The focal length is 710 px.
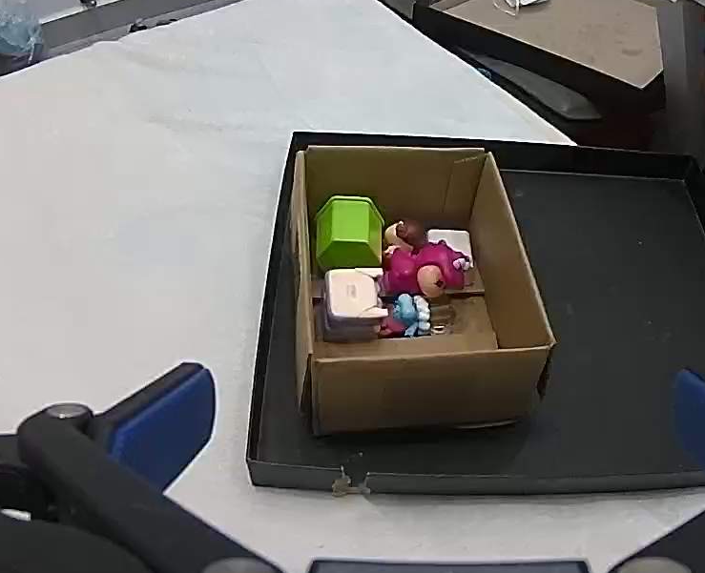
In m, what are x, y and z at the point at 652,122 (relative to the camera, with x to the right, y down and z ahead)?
(0.369, -0.200, 0.808)

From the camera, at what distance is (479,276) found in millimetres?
556

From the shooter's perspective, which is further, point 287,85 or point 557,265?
point 287,85

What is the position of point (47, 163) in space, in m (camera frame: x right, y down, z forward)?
(-0.305, -0.113, 0.652)

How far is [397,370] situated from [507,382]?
72 mm

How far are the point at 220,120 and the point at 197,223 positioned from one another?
0.154 meters

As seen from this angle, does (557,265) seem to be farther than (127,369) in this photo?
Yes

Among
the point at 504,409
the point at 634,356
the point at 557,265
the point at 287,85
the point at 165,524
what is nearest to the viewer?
the point at 165,524

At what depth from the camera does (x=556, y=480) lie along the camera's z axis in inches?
17.09

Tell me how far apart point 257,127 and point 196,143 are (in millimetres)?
66

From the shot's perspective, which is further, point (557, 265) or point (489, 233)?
point (557, 265)

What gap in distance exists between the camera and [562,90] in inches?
31.85

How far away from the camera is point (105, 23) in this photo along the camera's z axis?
64.72 inches

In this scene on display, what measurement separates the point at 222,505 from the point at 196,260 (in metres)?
0.219

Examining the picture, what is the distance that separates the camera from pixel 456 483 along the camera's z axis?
43.9 cm

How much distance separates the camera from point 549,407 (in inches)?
19.62

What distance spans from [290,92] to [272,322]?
1.054 ft

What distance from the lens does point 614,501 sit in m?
0.447

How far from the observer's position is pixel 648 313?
55.8 centimetres

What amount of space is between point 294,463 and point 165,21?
157.8 centimetres

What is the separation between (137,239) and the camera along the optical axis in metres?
0.592

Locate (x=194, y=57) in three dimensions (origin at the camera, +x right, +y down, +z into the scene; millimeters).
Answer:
(-191, -262, 790)

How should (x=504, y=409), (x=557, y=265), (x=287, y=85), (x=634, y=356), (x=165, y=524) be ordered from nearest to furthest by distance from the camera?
(x=165, y=524) < (x=504, y=409) < (x=634, y=356) < (x=557, y=265) < (x=287, y=85)
